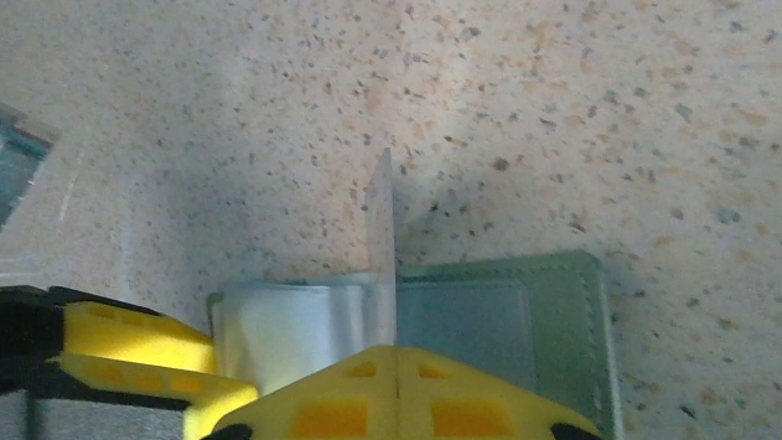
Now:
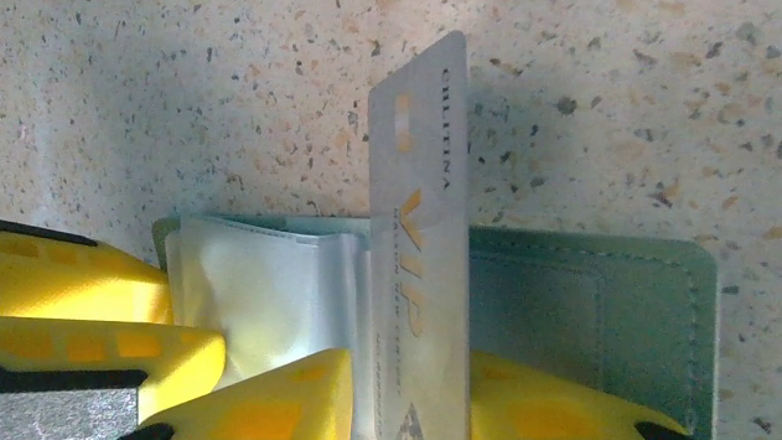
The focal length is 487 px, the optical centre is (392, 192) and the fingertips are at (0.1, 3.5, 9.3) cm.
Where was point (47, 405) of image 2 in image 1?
[116, 417]
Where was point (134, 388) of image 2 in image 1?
[180, 413]
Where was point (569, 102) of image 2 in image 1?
[502, 161]
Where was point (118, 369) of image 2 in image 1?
[170, 398]
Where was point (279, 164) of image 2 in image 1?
[302, 237]
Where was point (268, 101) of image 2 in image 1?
[293, 188]
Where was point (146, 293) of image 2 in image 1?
[197, 354]
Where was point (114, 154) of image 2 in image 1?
[179, 245]
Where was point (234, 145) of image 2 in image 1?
[269, 226]
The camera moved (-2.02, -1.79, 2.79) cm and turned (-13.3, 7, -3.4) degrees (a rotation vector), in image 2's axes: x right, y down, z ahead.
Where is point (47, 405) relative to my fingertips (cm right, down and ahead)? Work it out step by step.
Same point in image 1: (116, 417)
Lens distortion: small
Corrected for the turn = (116, 417) rotated by (13.3, -7, 3.4) degrees = (46, 285)
Parallax in y = 285 - 405 = -120 px
Pixels from centre = 285 - 192 = 93 px
Depth = (focal length * move down - pixels from centre * move ahead) / parallax = (487 * (-1.79) - 93 * 2.79) / (-120) = (-871.73 - 259.47) / (-120) = -1131.2 / (-120) = 9.4 cm
Right of the camera = (x - centre x) * depth / focal length = (47 - 392) * 9.4 / 487 = -6.7 cm
Down from the camera = (y - centre y) * depth / focal length = (405 - 192) * 9.4 / 487 = 4.1 cm
Offset = (right, down, depth) - fingertips = (-6.7, 4.1, 9.4) - (0.1, 3.5, 9.3) = (-6.8, 0.6, 0.1) cm
If I closed now, would that point be between the fingertips? no
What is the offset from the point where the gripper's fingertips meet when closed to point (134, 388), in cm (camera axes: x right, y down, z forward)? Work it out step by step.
Same point in image 1: (180, 413)
Lens distortion: small
Corrected for the turn = (180, 413) rotated by (13.3, -7, 3.4) degrees = (114, 283)
Parallax in y = 283 - 388 = -105 px
Pixels from centre = 283 - 192 = 91 px
Depth = (focal length * move down - pixels from centre * move ahead) / parallax = (487 * (-1.79) - 91 * 2.79) / (-105) = (-871.73 - 253.89) / (-105) = -1125.62 / (-105) = 10.7 cm
Right of the camera = (x - centre x) * depth / focal length = (134 - 392) * 10.7 / 487 = -5.7 cm
Down from the camera = (y - centre y) * depth / focal length = (388 - 192) * 10.7 / 487 = 4.3 cm
Offset = (right, down, depth) - fingertips = (-5.7, 4.3, 10.7) - (0.1, 3.5, 9.3) = (-5.8, 0.8, 1.4) cm
If I closed now, would that point be between the fingertips? no
